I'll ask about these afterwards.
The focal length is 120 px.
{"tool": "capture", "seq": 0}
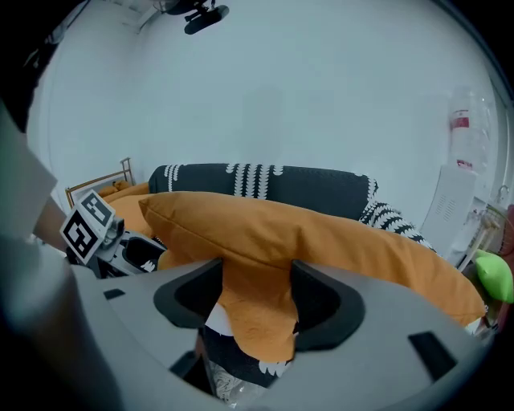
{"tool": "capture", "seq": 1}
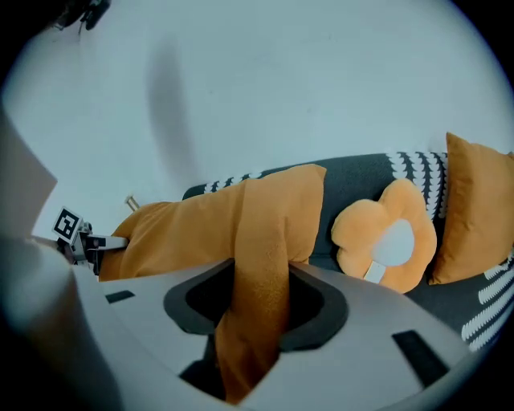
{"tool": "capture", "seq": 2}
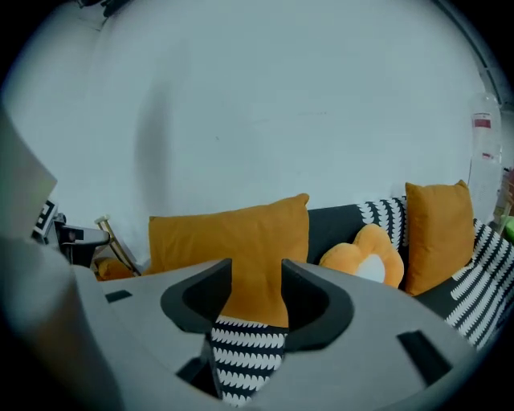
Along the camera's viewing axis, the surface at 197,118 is 12.5 inches out.
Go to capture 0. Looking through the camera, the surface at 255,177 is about 23.1 inches away.
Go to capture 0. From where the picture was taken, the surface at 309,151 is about 20.9 inches away.
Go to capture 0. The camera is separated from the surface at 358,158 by 18.2 inches.
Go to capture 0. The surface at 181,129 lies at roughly 27.3 inches from the camera.
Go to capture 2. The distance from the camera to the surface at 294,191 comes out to 14.2 inches.
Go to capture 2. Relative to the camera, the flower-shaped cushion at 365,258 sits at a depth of 9.7 inches.
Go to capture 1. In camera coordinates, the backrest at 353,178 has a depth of 9.3 inches.
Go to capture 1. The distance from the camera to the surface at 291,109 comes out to 9.4 inches.
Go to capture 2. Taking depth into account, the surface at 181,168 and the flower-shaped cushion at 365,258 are 25.1 inches apart.
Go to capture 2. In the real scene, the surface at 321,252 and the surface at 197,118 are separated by 22.5 inches, point to point.
